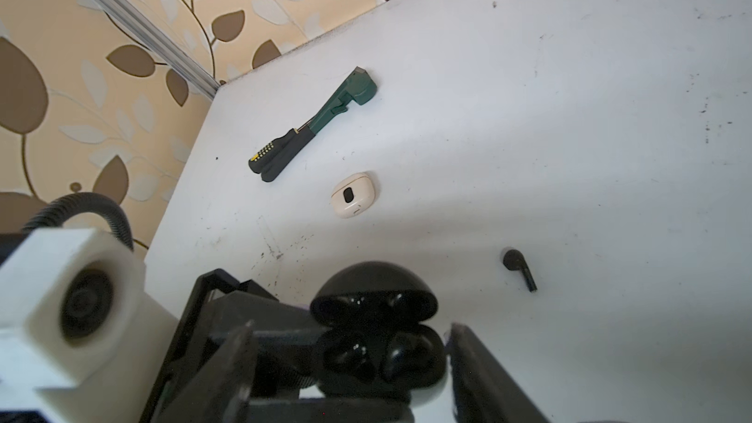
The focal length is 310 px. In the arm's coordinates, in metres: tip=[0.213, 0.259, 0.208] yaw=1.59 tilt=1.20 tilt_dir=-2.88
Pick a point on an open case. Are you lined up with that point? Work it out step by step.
Open case: at (372, 286)
Where the gripper would land if lowered straight down: (380, 355)
Offset right in the picture: about 0.001 m
Offset up in the picture: about 0.019 m
Picture right, in the arm's axes = (cos(yaw), sin(yaw)) = (cos(1.59), sin(1.59)) = (-0.019, 1.000)
Picture up, in the arm's axes = (-sin(yaw), cos(yaw)) = (-1.000, -0.019)
Move = offset right * picture right + offset up * picture up = 0.001 * (-0.019, 1.000) + 0.019 * (-1.000, -0.019) = (-0.019, 0.001) m
Goal = tip + move = (0.213, 0.259) + (-0.019, 0.001) = (0.194, 0.260) m
Length of the move = sqrt((-0.019)^2 + 0.001^2) = 0.019 m
Lined up (within 0.02 m)? 0.019 < 0.02, so yes
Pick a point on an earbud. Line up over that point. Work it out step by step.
Earbud: at (518, 268)
Where the gripper would land if lowered straight down: (380, 355)
Offset right in the picture: about 0.043 m
Offset up in the picture: about 0.075 m
Picture right, in the arm's axes = (cos(yaw), sin(yaw)) = (cos(1.59), sin(1.59)) = (-0.019, 1.000)
Picture up, in the arm's axes = (-sin(yaw), cos(yaw)) = (-1.000, -0.019)
Move = offset right * picture right + offset up * picture up = 0.043 * (-0.019, 1.000) + 0.075 * (-1.000, -0.019) = (-0.076, 0.042) m
Goal = tip + move = (0.213, 0.259) + (-0.076, 0.042) = (0.137, 0.301) m
Length of the move = sqrt((-0.076)^2 + 0.042^2) = 0.087 m
Lined up before the move (within 0.02 m)? 0.087 >= 0.02, so no
